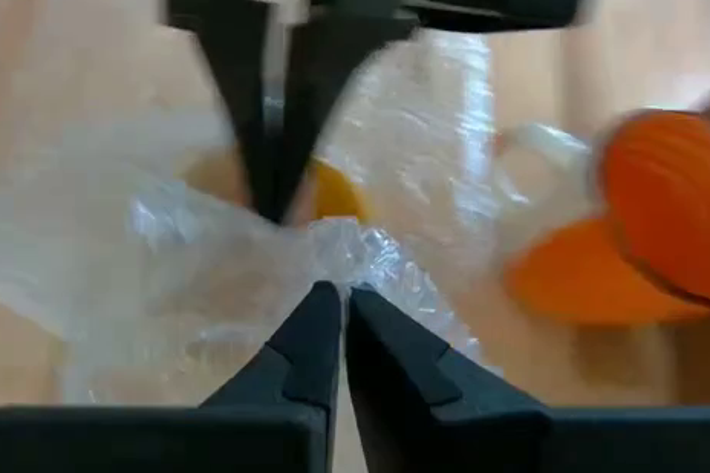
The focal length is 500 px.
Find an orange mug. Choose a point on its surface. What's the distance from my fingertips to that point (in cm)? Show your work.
Where the fingertips would meet: at (355, 311), depth ≈ 10.9 cm
Orange mug: at (677, 187), depth ≈ 20.2 cm
Forward = object depth - fingertip depth = 20.2 - 10.9 = 9.3 cm
Right of the fingertips ≈ 14.1 cm
Down from the fingertips ≈ -3.5 cm
Distance = √(forward² + right² + down²) = √(9.3² + 14.1² + (-3.5)²) = 17.2 cm
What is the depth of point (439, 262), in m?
0.26
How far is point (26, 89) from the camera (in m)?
0.26
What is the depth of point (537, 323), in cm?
25.4
